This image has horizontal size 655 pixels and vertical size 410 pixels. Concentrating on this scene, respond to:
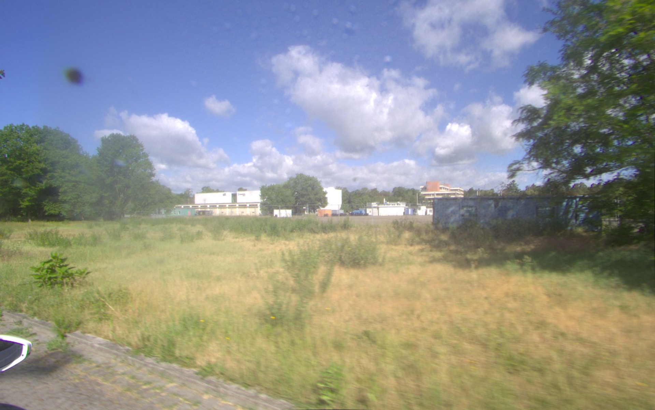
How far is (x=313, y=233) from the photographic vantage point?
17.7 m

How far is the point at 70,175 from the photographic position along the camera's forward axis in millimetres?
47688

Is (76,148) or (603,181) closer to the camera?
(603,181)

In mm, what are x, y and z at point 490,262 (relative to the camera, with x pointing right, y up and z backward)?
(3948, -1184, -8121)

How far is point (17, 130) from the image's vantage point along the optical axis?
6318 cm

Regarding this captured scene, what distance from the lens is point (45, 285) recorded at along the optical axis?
19.6 ft

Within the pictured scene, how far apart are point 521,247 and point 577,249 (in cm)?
198

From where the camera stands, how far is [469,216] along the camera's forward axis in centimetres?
1558

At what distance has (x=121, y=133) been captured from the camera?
44.0m

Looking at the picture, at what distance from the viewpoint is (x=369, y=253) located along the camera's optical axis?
8124mm

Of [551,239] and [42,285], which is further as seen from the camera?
[551,239]

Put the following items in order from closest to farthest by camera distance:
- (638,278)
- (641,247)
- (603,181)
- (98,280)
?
(638,278) < (98,280) < (641,247) < (603,181)

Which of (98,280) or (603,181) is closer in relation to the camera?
(98,280)

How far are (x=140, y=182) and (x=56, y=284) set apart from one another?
1657 inches

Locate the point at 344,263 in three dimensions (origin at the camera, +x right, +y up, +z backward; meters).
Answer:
(0.43, -1.29, -8.58)

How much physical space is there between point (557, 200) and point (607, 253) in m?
4.33

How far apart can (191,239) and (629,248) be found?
16001 mm

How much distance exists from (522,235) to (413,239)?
3.98 metres

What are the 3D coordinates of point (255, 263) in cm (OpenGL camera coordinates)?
(-195, -137, -903)

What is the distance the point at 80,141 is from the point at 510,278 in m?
83.4

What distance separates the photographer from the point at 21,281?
254 inches

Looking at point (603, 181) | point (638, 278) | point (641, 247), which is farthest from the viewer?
point (603, 181)

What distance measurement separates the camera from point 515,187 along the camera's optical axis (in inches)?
582
